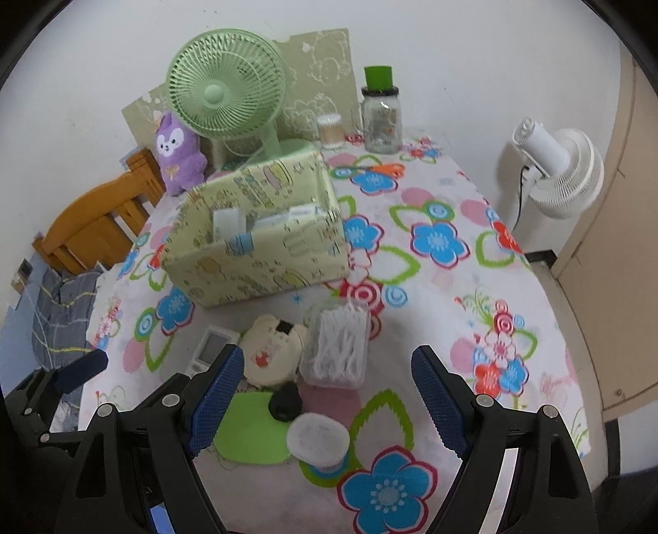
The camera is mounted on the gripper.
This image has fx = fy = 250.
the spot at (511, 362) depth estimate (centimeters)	20.0
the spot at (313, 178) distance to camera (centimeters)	33.6
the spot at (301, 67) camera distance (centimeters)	41.1
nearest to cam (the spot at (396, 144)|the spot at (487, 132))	spot at (396, 144)
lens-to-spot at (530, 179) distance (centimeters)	47.2
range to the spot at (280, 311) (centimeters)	28.5
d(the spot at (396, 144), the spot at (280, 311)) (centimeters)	39.8
